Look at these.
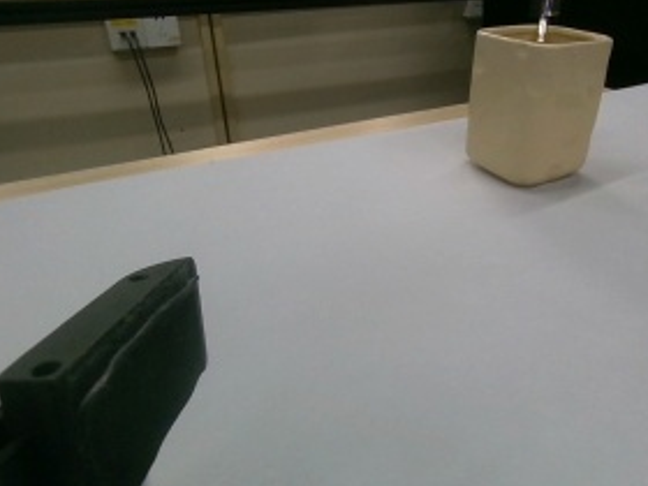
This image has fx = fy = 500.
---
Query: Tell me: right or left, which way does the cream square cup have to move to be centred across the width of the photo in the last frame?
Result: left
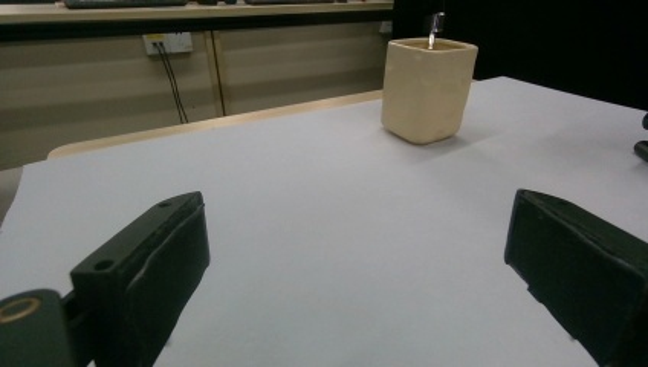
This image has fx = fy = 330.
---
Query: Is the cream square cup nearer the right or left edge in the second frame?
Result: right
